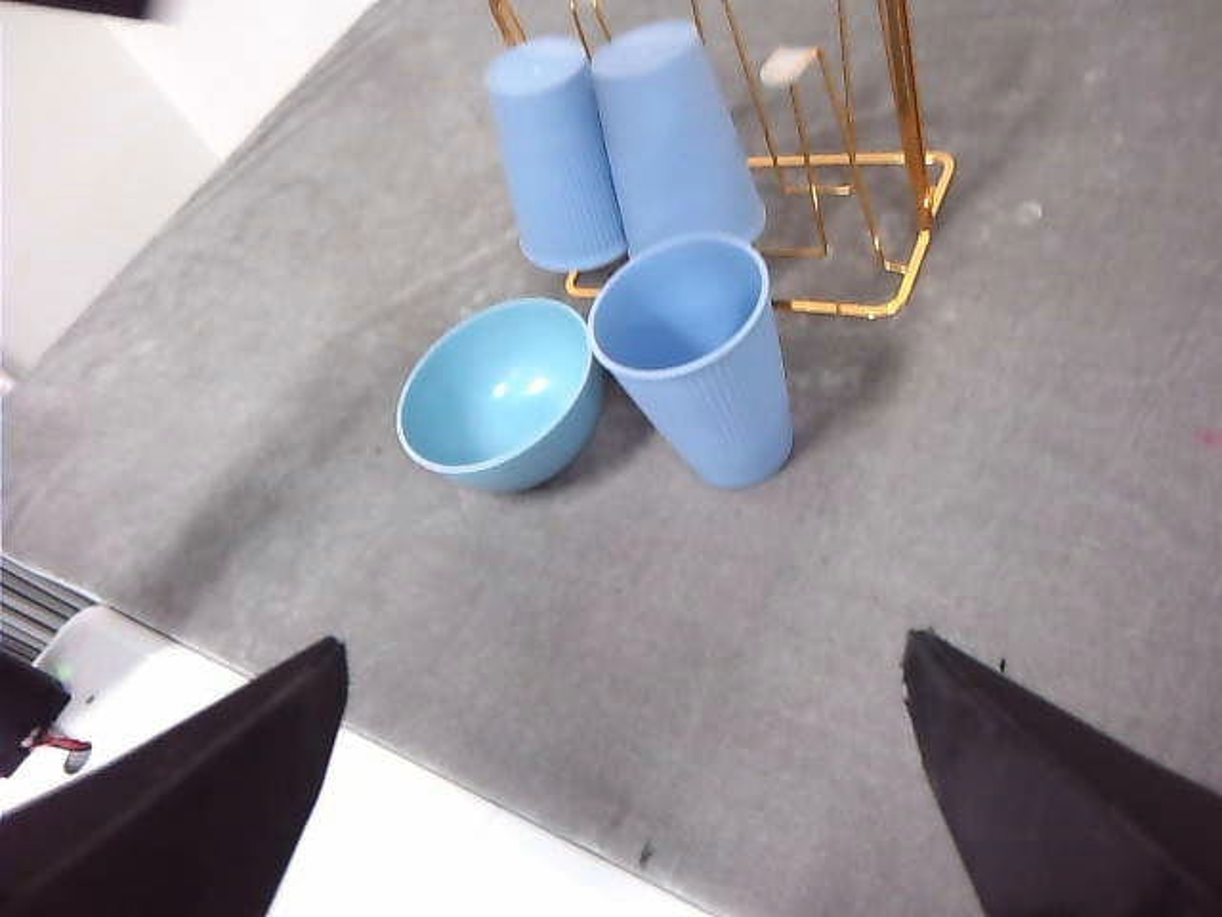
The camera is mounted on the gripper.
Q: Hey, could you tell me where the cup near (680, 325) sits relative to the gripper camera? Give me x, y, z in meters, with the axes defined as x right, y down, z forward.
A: (0.027, -0.064, 0.422)
